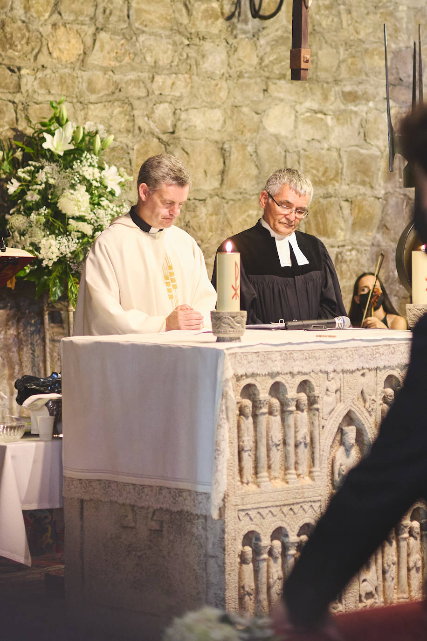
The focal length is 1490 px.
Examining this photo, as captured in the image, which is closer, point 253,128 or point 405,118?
point 405,118

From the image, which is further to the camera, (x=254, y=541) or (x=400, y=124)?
(x=254, y=541)

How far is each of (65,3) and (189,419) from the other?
21.0 feet

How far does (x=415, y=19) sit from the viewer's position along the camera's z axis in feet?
42.4

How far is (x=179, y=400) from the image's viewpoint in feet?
15.0

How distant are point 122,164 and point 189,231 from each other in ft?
2.87

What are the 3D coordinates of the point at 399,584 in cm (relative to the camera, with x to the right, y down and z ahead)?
(63, 90, 506)

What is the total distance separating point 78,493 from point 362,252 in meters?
7.73

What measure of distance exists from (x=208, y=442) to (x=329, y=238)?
8089mm

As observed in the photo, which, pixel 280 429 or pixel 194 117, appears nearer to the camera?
pixel 280 429

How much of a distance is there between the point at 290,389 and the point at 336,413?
0.26 metres

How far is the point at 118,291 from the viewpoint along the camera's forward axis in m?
7.12

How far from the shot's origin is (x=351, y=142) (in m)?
12.4

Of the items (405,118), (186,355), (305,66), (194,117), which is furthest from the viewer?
(194,117)

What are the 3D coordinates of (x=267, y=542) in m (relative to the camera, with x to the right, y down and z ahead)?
(0.17, 0.68, 4.58)

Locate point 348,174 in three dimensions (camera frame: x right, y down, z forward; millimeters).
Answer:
(1128, -1221, 12439)

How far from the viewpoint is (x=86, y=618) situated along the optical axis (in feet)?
17.2

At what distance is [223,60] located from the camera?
11.5 meters

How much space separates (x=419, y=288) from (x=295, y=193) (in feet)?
8.77

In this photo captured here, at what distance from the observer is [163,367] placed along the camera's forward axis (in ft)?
15.4

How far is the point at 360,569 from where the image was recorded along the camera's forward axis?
204cm

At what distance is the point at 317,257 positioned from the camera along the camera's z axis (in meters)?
8.50

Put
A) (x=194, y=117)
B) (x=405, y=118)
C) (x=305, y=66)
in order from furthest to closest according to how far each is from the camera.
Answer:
(x=194, y=117) > (x=305, y=66) > (x=405, y=118)
